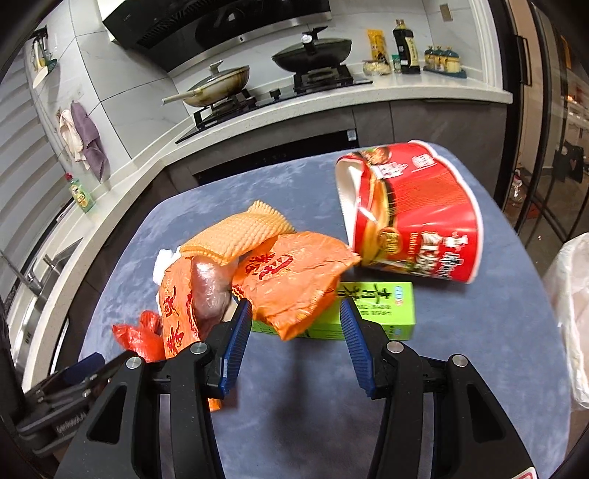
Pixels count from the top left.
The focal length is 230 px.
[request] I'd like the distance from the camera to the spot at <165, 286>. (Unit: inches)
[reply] roughly 8 in
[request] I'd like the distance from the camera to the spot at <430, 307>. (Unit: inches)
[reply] roughly 7 in
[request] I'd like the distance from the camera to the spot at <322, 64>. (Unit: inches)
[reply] roughly 25 in
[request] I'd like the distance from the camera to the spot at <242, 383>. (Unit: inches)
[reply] roughly 7 in
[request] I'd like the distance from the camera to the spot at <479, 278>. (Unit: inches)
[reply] roughly 7 in
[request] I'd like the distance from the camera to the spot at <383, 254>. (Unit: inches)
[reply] roughly 6 in
